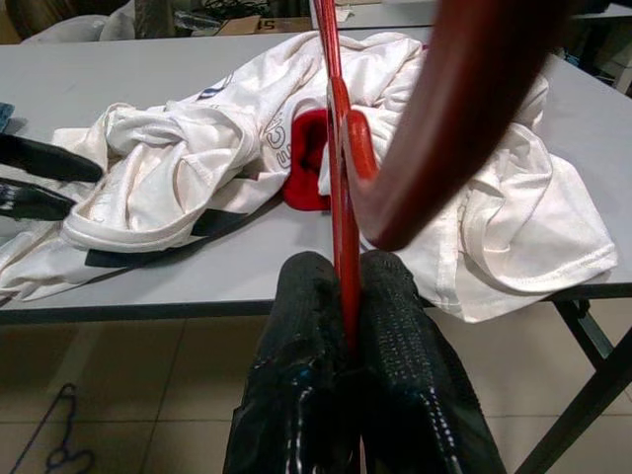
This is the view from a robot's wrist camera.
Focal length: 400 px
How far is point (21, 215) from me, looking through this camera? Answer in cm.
25.9
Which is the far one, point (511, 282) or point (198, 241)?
point (198, 241)
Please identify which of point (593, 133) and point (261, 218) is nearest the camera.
point (261, 218)
